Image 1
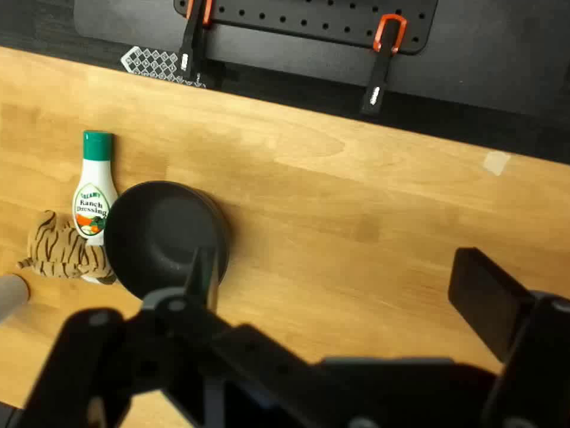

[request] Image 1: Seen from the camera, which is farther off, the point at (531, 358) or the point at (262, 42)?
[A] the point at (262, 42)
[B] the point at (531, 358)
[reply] [A] the point at (262, 42)
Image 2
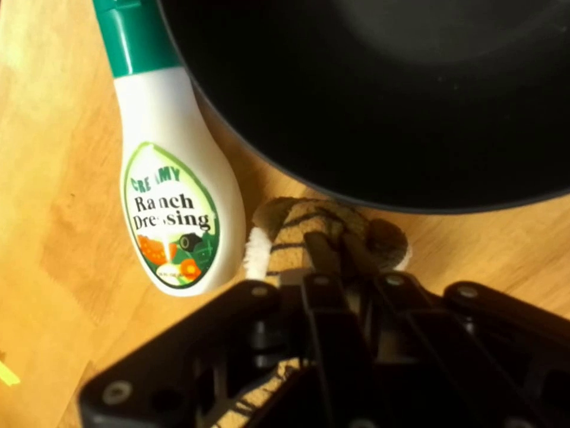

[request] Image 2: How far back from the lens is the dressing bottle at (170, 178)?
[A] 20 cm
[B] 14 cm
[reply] [A] 20 cm
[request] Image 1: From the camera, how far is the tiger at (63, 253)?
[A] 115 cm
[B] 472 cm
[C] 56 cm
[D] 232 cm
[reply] [C] 56 cm
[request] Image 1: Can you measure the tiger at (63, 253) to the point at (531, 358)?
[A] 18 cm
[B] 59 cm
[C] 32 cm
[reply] [B] 59 cm
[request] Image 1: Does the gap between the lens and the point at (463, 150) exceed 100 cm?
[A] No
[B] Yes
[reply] [A] No
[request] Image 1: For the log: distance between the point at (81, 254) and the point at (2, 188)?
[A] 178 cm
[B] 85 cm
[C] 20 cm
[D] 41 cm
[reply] [C] 20 cm
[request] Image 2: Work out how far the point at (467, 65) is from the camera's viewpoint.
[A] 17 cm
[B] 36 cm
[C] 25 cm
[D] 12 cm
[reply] [A] 17 cm
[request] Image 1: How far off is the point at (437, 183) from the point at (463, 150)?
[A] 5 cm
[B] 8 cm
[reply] [A] 5 cm
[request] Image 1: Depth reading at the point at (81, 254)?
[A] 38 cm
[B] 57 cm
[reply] [B] 57 cm
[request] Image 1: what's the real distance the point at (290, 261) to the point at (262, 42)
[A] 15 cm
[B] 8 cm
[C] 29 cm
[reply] [C] 29 cm
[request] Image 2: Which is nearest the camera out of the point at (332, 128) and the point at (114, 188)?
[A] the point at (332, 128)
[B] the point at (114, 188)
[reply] [A] the point at (332, 128)
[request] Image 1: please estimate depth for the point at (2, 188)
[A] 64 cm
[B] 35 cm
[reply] [A] 64 cm
